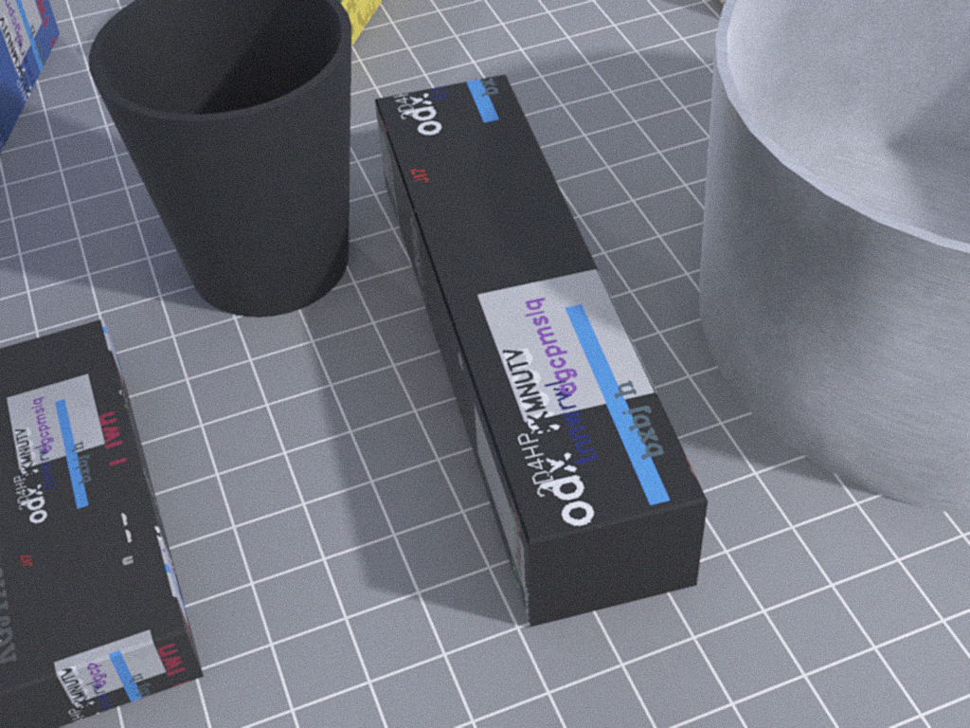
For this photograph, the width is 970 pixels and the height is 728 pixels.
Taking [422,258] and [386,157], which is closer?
[422,258]

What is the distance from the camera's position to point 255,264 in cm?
40.7

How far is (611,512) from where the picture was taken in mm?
321

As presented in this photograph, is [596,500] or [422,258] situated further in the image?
[422,258]

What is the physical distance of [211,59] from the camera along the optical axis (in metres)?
0.42

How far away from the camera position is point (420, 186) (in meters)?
0.41

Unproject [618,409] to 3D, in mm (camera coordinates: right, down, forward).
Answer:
(35, 12, 344)

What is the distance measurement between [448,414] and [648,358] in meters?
0.07

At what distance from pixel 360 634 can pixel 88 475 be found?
0.283 feet

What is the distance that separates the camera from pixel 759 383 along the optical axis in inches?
14.94

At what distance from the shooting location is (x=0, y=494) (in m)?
0.35

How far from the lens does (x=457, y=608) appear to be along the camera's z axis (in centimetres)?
35.0

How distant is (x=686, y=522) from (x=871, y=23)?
0.20 metres

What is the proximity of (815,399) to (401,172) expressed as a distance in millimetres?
148

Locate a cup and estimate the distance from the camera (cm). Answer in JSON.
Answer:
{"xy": [242, 167], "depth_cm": 37.3}

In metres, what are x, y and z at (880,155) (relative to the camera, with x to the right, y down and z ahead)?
(0.140, -0.074, 0.464)

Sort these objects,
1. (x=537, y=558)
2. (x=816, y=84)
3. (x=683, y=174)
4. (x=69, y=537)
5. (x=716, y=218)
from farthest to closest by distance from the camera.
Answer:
(x=683, y=174) → (x=816, y=84) → (x=716, y=218) → (x=69, y=537) → (x=537, y=558)

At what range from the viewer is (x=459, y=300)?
37.4 cm
